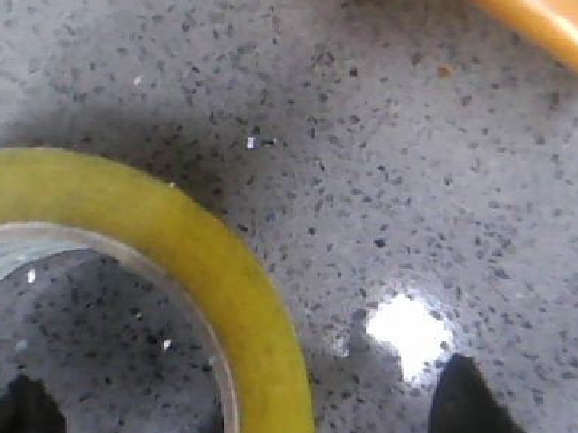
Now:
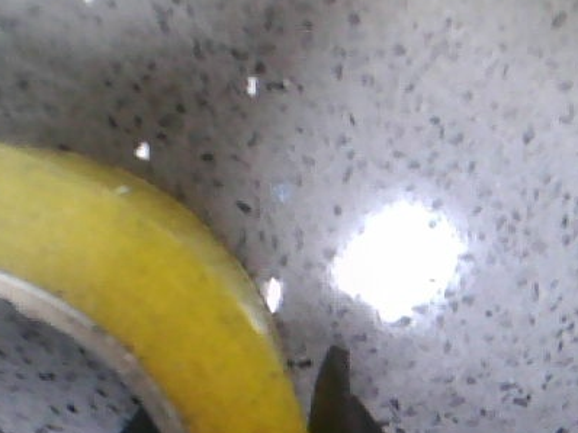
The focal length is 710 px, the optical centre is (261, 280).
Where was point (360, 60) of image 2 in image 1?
[327, 125]
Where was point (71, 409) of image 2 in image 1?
[107, 380]
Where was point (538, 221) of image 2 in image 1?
[458, 241]
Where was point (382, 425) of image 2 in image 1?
[346, 395]
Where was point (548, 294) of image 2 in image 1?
[468, 295]
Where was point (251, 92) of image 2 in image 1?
[250, 146]
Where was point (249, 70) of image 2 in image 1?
[248, 131]
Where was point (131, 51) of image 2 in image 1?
[165, 117]
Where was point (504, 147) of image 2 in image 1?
[431, 187]
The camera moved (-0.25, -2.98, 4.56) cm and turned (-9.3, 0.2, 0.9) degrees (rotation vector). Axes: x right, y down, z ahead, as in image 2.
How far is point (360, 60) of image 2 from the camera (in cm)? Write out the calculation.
Same point in image 1: (327, 125)
Lens distortion: small
With the camera's turn undone = (327, 125) rotated by (9.3, -0.2, -0.9) degrees = (324, -2)
Disparity in y = -2 - 60 = -62 px
Pixels from centre = -2 - 280 = -282 px
Depth = (focal length * move down - pixels from centre * move ahead) / disparity = (710 * (-2.98) - (-282) * 4.56) / (-62) = (-2115.8 - (-1285.92)) / (-62) = -829.88 / (-62) = 13.4 cm
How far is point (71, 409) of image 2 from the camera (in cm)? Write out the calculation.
Same point in image 1: (107, 380)
Lens distortion: small
With the camera's turn undone = (107, 380) rotated by (9.3, -0.2, -0.9) degrees = (107, 267)
Disparity in y = 267 - 409 = -142 px
Pixels from centre = 267 - 280 = -13 px
Depth = (focal length * move down - pixels from centre * move ahead) / disparity = (710 * (-2.98) - (-13) * 4.56) / (-142) = (-2115.8 - (-59.28)) / (-142) = -2056.52 / (-142) = 14.5 cm
